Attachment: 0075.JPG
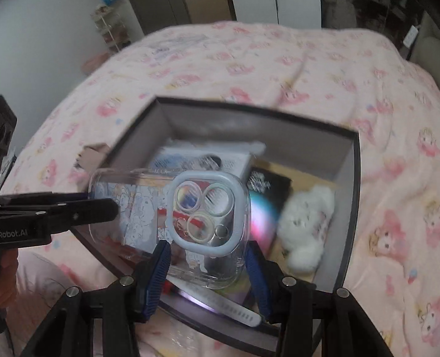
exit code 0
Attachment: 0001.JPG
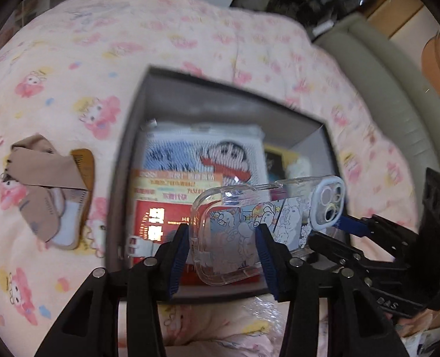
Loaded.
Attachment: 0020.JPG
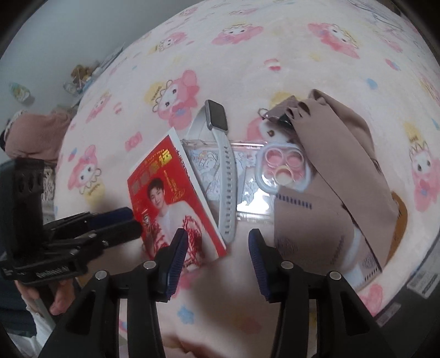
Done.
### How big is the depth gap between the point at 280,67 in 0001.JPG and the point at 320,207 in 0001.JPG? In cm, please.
37.1

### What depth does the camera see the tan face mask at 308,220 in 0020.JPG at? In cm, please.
11.6

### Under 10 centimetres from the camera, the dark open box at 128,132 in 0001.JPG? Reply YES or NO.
NO

